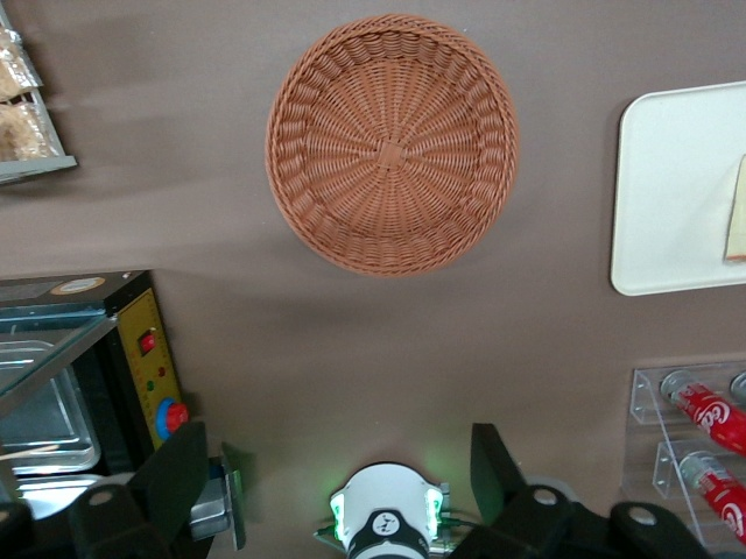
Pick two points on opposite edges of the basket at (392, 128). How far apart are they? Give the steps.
True size ~ 28.8 cm
Edges: (266, 144), (516, 144)
Size in pixels = 516 - 266 = 250 px
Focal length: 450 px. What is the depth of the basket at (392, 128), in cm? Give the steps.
Distance from the camera = focal length * true size / size in pixels = 450 * 28.8 / 250 = 51.8 cm
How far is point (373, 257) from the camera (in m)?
0.583
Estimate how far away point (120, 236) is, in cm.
61.0
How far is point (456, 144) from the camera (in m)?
0.557
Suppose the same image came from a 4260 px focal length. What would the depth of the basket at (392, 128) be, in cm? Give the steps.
Distance from the camera = focal length * true size / size in pixels = 4260 * 28.8 / 250 = 490.8 cm
